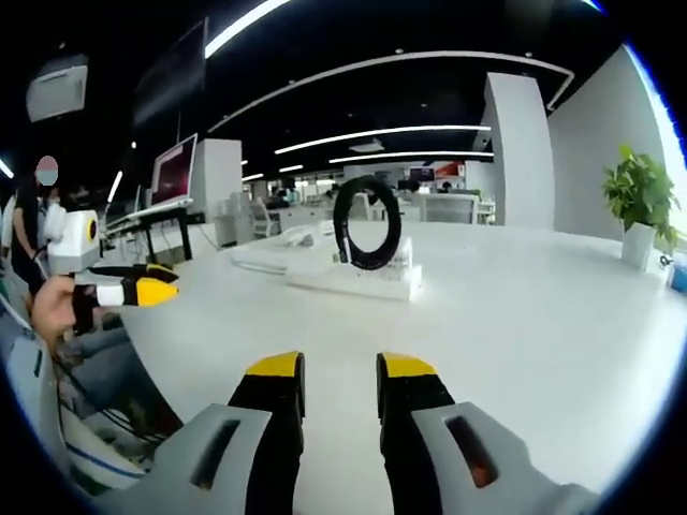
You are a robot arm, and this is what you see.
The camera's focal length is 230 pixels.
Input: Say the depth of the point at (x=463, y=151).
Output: Approx. 4340 mm
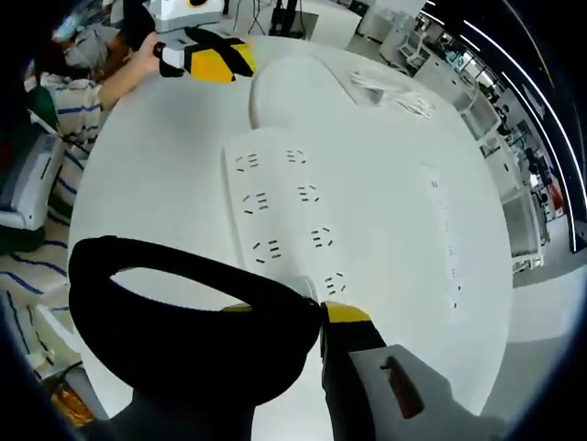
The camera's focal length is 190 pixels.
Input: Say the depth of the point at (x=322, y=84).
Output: Approx. 322 mm
